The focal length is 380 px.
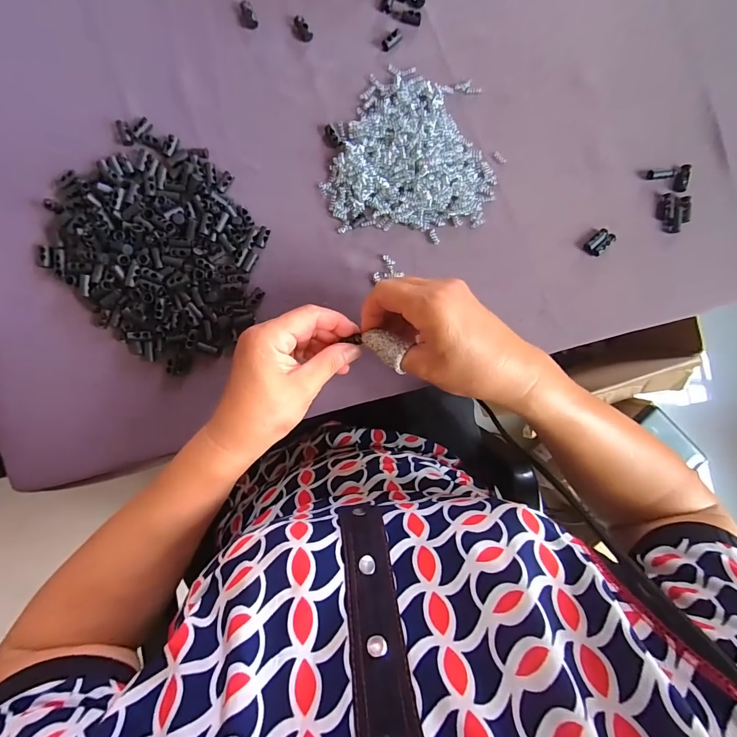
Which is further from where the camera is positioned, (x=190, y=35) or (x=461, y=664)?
(x=190, y=35)

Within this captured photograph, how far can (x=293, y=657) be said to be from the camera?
0.194 m

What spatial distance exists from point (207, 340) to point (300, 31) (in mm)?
286

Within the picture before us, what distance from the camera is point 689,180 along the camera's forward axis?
36.9cm

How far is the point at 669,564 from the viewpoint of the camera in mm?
250

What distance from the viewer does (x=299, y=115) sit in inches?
13.40

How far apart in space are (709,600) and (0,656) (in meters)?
0.447

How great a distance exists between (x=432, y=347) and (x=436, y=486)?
0.498 feet

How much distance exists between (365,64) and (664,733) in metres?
0.484

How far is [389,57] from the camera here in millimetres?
341

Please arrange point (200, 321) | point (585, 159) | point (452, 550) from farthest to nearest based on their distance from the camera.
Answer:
1. point (585, 159)
2. point (200, 321)
3. point (452, 550)

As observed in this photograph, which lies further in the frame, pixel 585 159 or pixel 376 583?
pixel 585 159

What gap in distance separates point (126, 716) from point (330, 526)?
0.129m

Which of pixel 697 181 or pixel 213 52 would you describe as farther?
pixel 697 181

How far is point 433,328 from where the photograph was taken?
0.807ft

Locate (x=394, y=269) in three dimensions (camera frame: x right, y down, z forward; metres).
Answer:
(0.024, -0.092, 0.351)

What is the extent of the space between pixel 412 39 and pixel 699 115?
0.296 meters

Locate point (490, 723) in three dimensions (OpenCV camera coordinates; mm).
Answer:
(54, 158, 167)

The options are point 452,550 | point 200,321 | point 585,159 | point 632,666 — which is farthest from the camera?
point 585,159

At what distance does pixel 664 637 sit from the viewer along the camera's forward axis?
0.197 m

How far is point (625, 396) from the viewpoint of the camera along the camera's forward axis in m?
0.773

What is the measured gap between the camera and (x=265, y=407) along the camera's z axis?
25.8cm

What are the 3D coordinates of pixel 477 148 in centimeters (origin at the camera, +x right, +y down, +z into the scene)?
(10.2, -20.7, 35.3)
